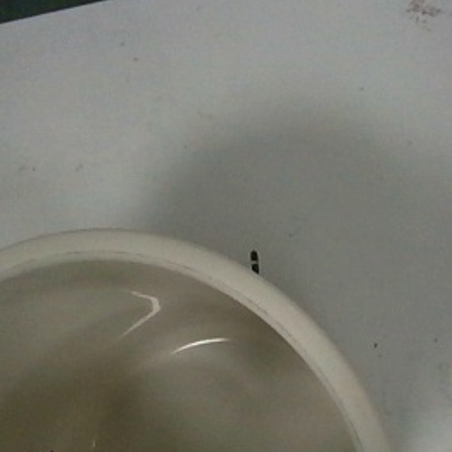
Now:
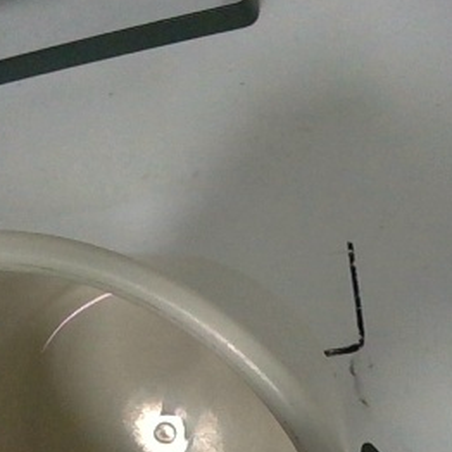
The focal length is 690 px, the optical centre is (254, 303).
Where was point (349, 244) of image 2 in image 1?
[253, 253]
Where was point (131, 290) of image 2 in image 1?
moved
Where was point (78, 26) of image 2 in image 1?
out of view
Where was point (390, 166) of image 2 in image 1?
[304, 161]
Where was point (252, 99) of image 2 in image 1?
[147, 78]
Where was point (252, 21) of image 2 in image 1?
out of view
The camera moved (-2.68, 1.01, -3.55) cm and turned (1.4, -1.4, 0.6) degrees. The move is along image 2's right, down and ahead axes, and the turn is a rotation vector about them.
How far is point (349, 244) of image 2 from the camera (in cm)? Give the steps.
In image 1: (253, 253)
Lens distortion: small
Without the rotation = (253, 253) rotated by (-1.4, 1.4, -0.6) degrees = (269, 270)
Shift in x = 269 − 349 = -80 px
Pixels from centre = 269 − 254 = 15 px
Depth = (focal length × move right − pixels from centre × move ahead) / shift = (690 × (-2.68) − 15 × (-3.55)) / (-80) = (-1849.2 − (-53.25)) / (-80) = -1795.95 / (-80) = 22.4 cm
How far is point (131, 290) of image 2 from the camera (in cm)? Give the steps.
In image 1: it moved, so can't triangulate
Depth ≈ 7.3 cm
